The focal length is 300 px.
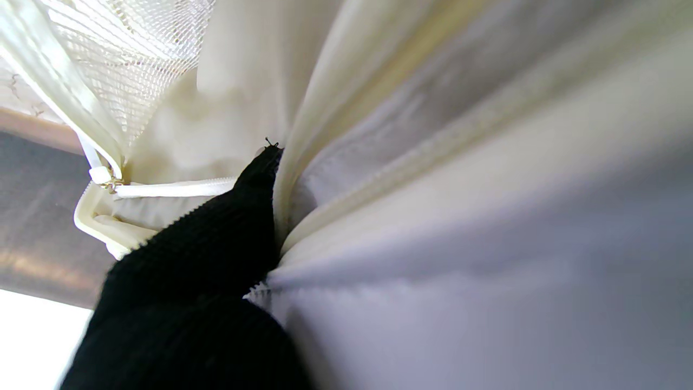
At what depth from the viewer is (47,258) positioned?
0.347 meters

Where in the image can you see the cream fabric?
[432, 162]

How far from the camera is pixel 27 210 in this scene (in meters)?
0.359

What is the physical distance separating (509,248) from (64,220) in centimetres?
48.9

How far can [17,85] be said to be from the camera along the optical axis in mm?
317

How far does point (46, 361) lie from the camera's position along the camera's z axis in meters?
0.313

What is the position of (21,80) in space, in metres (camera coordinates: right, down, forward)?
(-0.331, -0.130, 0.301)

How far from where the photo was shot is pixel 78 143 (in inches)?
15.88

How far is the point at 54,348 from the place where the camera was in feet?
1.045

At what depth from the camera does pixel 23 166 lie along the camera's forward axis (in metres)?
0.376

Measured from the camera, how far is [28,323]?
32.1cm

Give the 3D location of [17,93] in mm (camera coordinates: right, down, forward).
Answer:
(-376, -130, 337)
